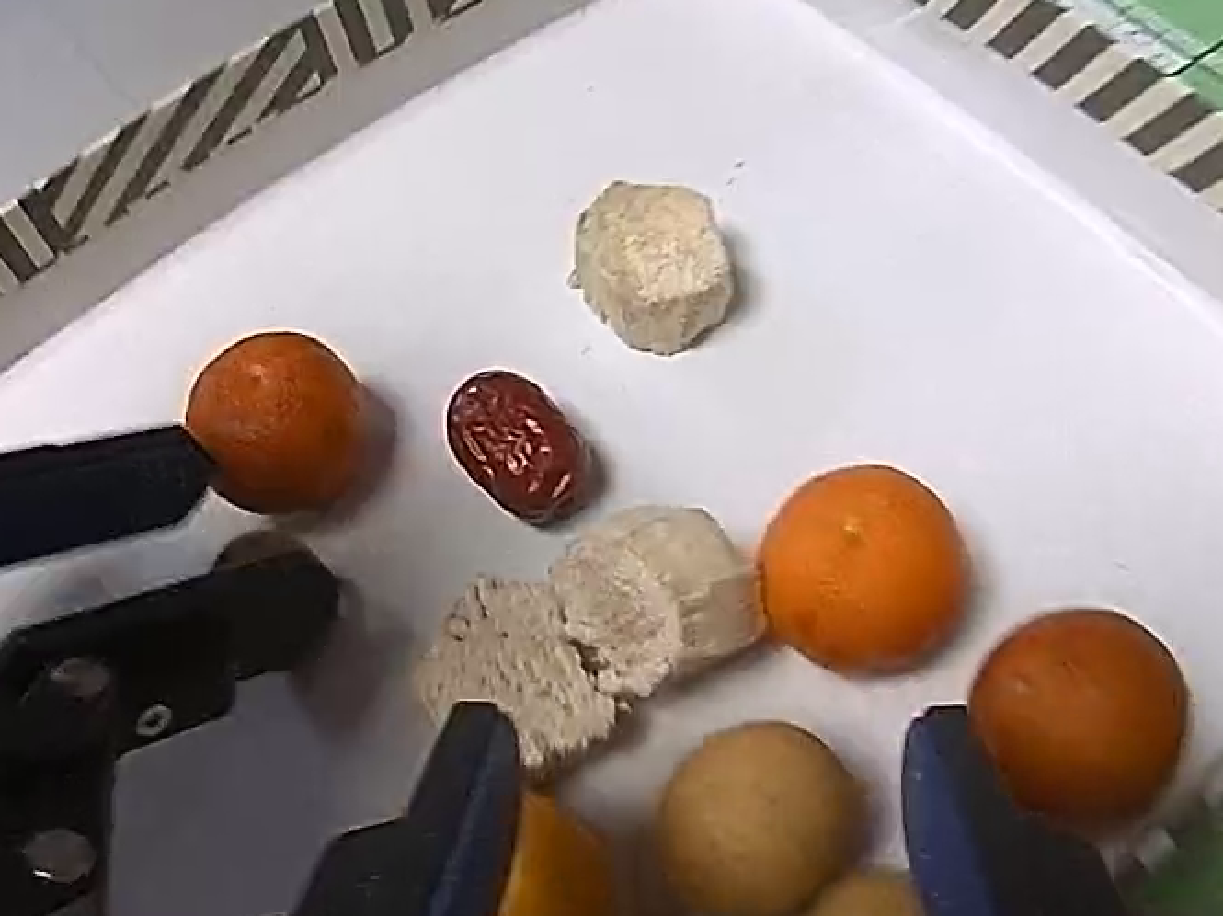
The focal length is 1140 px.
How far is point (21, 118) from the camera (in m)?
1.856
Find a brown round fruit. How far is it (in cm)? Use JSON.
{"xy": [280, 409], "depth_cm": 17.9}
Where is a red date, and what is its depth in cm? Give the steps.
Position in the image: (514, 442)
Edge pixels: (460, 388), (577, 505)
Size in the image = √((577 - 460)² + (505 - 388)²) = 165 px
Real size ≈ 2.8 cm
Depth = focal length × real size / size in the image = 1140 × 2.8 / 165 = 19.3 cm
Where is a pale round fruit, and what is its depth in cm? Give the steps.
Position in the image: (760, 815)
Edge pixels: (687, 757), (819, 889)
Size in the image = √((819 - 687)² + (889 - 757)²) = 187 px
Real size ≈ 2.5 cm
Depth = focal length × real size / size in the image = 1140 × 2.5 / 187 = 15.2 cm
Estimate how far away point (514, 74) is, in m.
0.257
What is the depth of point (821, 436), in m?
0.194
